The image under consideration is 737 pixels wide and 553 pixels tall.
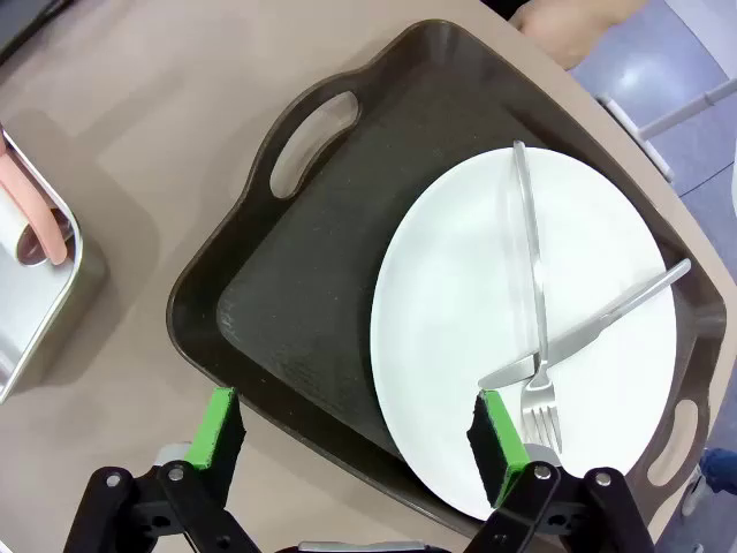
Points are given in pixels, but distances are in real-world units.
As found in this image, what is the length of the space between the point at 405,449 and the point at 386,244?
123 mm

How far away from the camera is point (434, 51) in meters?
0.28

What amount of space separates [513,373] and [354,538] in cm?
14.8

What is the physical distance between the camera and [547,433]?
0.842 ft

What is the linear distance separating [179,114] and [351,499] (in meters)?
0.27

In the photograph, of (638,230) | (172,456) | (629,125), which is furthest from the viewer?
(629,125)

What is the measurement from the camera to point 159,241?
0.23 meters

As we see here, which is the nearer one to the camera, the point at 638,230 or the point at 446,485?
the point at 446,485

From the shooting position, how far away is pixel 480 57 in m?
0.27

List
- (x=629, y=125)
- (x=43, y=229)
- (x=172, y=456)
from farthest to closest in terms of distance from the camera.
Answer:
(x=629, y=125) > (x=43, y=229) > (x=172, y=456)

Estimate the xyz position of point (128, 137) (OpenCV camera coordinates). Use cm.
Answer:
(-15.8, -9.6, 22.9)

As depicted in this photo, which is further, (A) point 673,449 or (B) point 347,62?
(A) point 673,449

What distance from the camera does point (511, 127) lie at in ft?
0.93

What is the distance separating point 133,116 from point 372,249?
18.4 centimetres

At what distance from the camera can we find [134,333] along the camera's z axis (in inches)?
8.59

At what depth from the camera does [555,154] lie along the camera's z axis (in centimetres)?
26.9

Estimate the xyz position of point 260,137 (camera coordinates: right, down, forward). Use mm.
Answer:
(-69, -93, 246)

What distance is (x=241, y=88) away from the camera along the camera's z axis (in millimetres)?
247

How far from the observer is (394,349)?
9.14 inches

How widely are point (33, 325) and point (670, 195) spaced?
0.53 m

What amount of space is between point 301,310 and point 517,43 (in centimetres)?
28.1

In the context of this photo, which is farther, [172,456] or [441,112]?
[441,112]

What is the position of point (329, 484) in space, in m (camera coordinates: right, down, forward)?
(-0.024, 0.121, 0.232)
